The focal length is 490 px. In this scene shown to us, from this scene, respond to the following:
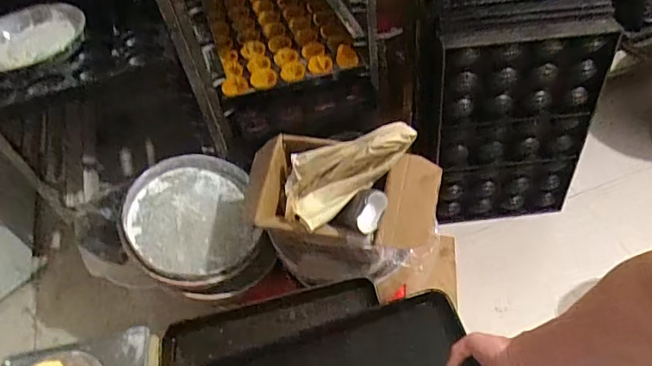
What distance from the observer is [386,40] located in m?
1.468

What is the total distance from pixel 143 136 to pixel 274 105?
59.9cm

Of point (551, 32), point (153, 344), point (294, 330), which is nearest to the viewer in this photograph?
point (294, 330)

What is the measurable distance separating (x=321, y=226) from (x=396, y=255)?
20.7cm

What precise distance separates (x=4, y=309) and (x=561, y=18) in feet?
5.393

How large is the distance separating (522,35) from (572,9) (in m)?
0.167

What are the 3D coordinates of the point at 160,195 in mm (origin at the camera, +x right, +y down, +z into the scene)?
(-384, 28, 1177)

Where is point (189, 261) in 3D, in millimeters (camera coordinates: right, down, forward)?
(-305, 176, 1121)

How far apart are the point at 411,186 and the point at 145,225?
0.622 meters

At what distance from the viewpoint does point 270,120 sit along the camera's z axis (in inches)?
53.40

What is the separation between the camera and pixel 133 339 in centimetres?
120.5

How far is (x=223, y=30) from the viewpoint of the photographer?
1425mm

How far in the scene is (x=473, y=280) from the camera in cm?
150.7

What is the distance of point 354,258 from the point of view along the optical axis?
1050 mm

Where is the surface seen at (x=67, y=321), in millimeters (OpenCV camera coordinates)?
(-715, 386, 1418)

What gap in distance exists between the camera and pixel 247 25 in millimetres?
1443

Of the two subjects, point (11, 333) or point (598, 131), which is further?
point (598, 131)

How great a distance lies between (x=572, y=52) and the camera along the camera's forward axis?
42.34 inches

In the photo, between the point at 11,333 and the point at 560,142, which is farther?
the point at 11,333

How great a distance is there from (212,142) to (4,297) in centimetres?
71.9

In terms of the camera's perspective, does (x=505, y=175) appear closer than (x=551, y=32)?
No

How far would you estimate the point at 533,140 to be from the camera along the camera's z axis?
124.5 cm

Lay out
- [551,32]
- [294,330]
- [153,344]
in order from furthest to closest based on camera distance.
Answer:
[153,344], [551,32], [294,330]
